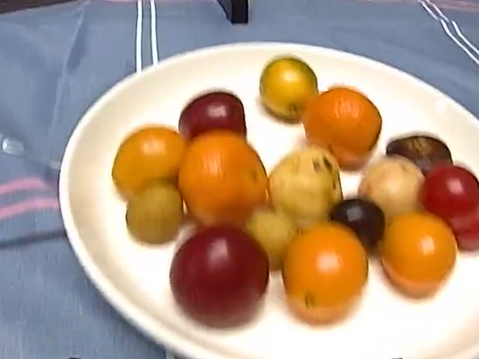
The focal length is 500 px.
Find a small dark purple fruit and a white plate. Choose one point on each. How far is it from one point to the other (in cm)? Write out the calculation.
Small dark purple fruit: pixel (356, 214), depth ≈ 22.0 cm
White plate: pixel (445, 334), depth ≈ 20.9 cm
Offset across the image ≈ 6.9 cm
Depth offset = 22.0 - 20.9 = 1.1 cm
Distance = √(offset across the image² + depth offset²) = √(6.9² + 1.1²) = 7.0 cm
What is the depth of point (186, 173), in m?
0.228
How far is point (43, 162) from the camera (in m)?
0.277
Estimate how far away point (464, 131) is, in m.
0.294
